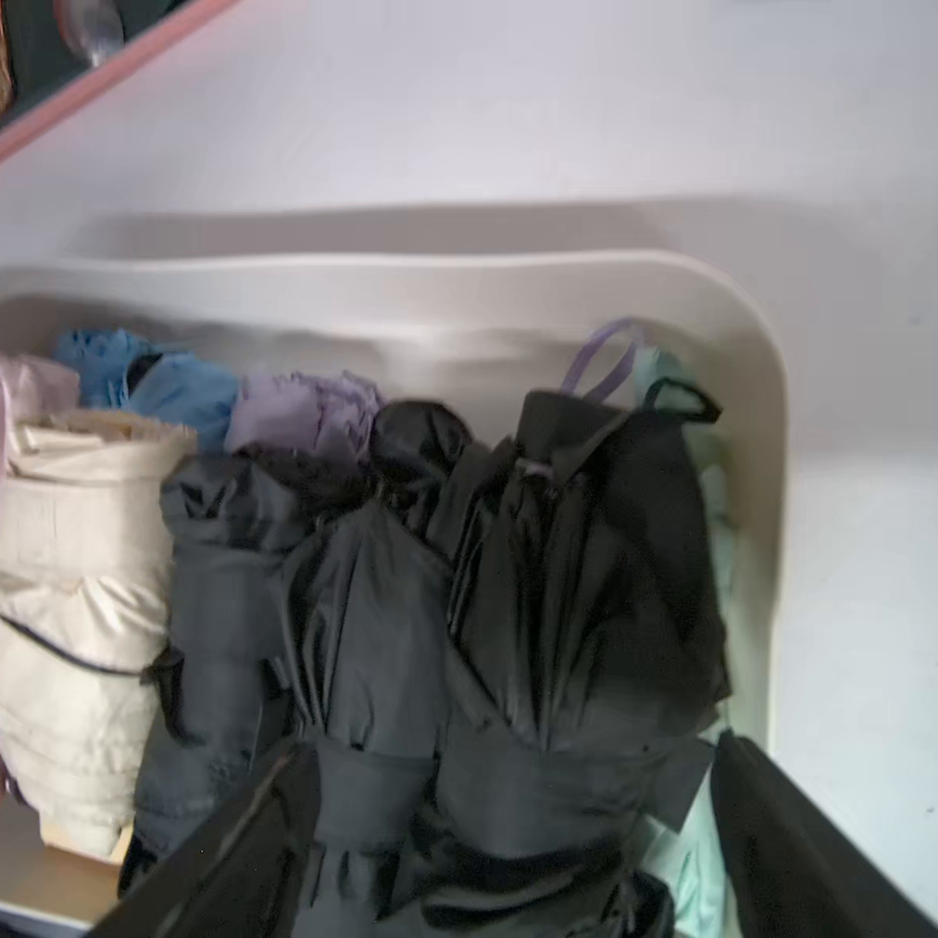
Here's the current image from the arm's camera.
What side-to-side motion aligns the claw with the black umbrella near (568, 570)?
15 millimetres right
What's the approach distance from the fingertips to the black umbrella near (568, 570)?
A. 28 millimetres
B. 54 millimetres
B
